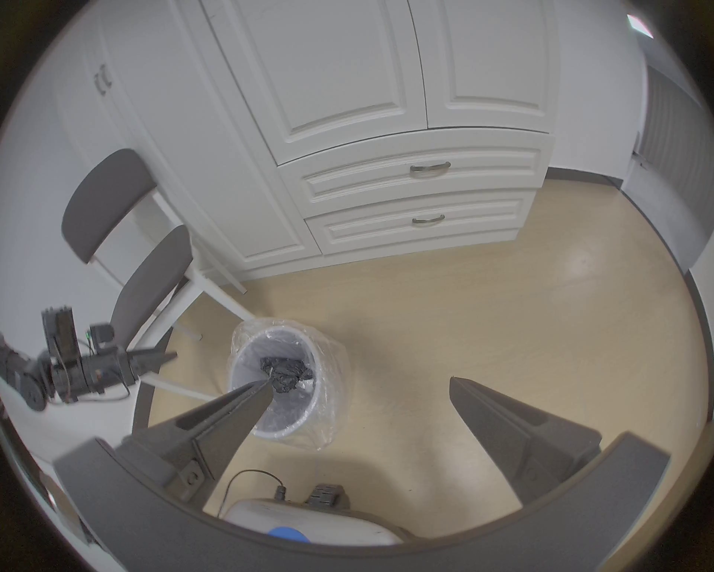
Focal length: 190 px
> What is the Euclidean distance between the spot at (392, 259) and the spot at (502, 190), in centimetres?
46.2cm
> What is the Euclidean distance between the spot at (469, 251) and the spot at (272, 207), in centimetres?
73.3cm
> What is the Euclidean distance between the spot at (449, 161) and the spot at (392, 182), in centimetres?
16.6cm
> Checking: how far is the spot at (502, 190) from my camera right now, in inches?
18.8in
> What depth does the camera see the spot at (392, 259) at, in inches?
29.8in
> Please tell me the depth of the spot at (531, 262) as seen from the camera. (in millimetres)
591mm
